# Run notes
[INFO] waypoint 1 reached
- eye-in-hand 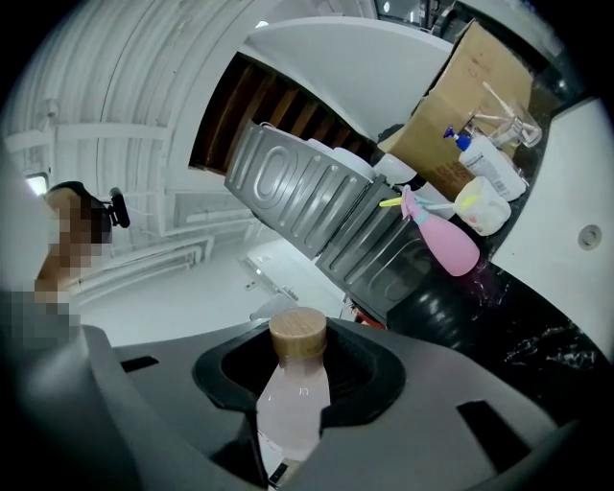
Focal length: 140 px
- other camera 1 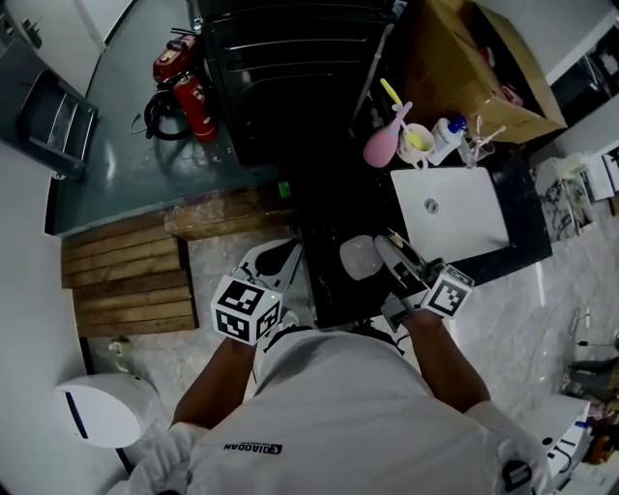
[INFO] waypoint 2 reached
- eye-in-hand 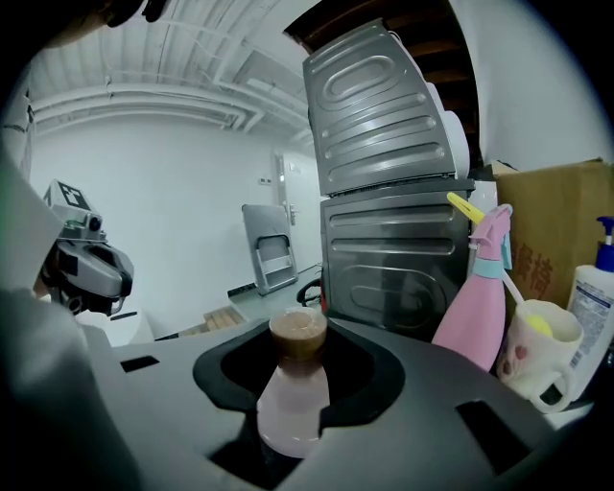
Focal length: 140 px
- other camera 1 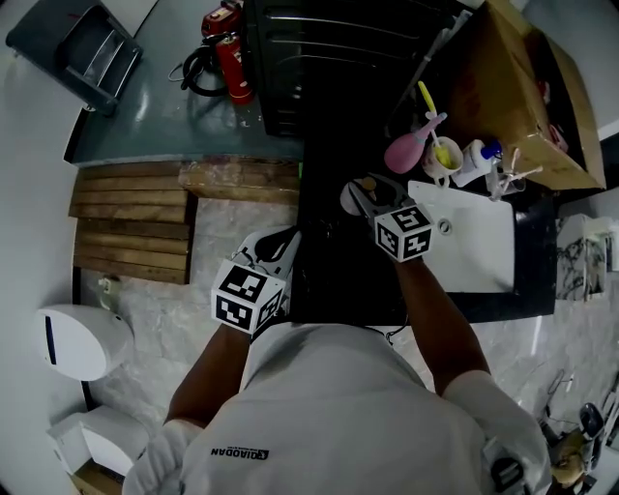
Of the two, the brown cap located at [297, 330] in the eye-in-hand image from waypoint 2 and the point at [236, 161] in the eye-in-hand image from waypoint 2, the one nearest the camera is the brown cap located at [297, 330] in the eye-in-hand image from waypoint 2.
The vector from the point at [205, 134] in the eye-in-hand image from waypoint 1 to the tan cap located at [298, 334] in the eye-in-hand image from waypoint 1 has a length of 1875 mm.
